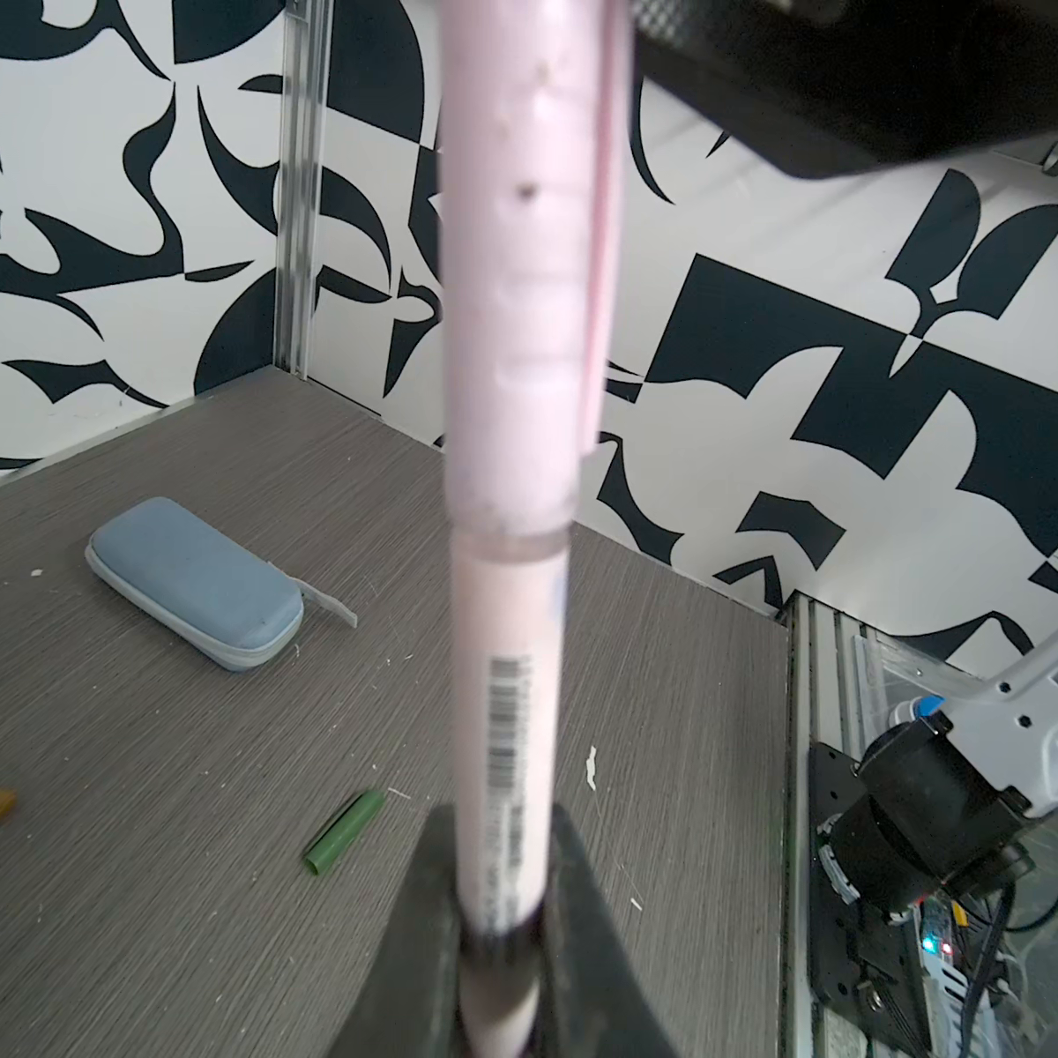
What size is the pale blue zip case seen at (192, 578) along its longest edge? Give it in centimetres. about 17.6 centimetres
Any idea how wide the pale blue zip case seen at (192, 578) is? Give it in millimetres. about 78 millimetres
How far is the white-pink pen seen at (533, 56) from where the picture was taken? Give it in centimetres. about 3.8 centimetres
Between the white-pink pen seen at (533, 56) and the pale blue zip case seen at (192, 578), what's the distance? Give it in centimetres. about 47.7 centimetres
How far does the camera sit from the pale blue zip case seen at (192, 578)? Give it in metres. about 0.448 metres
